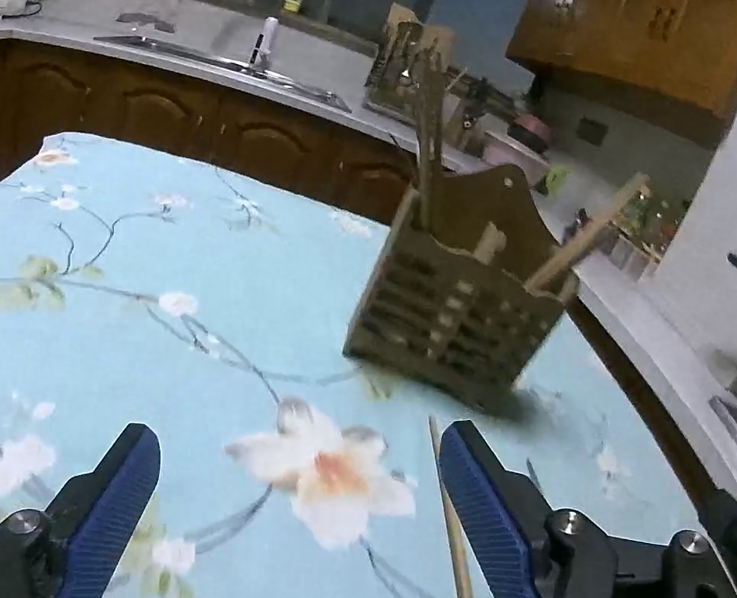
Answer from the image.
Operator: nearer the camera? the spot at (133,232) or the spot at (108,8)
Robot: The spot at (133,232) is the nearer one.
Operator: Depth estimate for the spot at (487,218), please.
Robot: 379 mm, roughly.
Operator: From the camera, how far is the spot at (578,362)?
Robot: The camera is 583 mm from the spot at (578,362).
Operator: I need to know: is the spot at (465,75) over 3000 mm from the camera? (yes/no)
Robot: No.
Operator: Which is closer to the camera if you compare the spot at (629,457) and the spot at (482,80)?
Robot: The spot at (629,457) is closest.
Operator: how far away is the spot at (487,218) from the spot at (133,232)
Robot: Roughly 308 mm.
